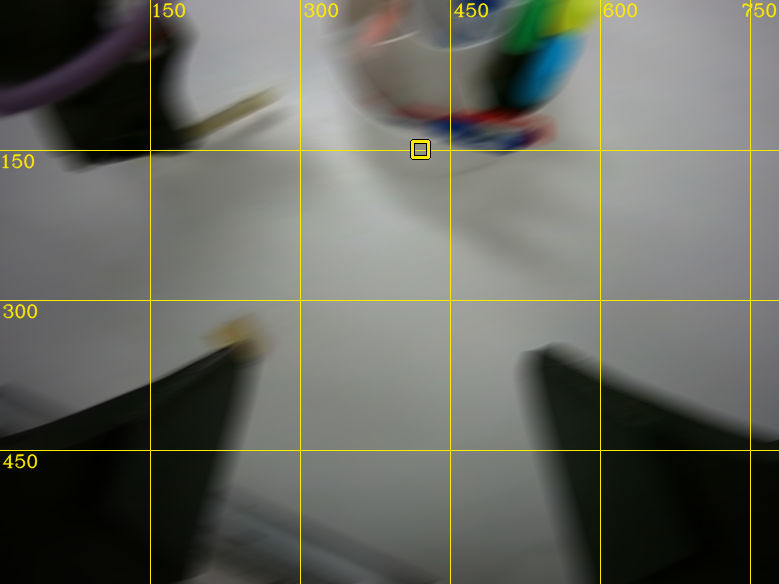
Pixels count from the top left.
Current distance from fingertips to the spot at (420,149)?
7.7 inches
